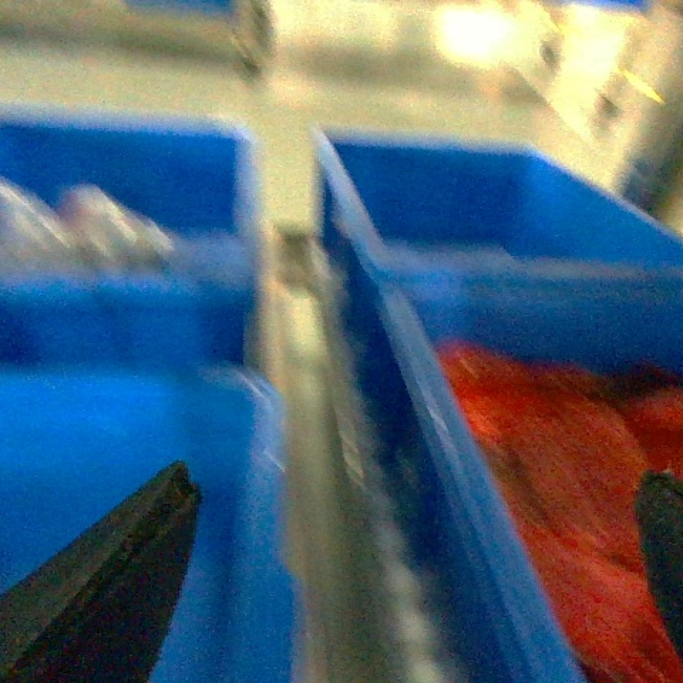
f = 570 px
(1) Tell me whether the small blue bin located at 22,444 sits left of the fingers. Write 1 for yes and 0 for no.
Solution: 1
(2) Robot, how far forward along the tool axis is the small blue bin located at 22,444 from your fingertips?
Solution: 16.4 cm or so.
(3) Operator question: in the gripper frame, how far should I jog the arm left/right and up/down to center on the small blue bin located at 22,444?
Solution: Move 20.1 cm to the left and 13.0 cm down.
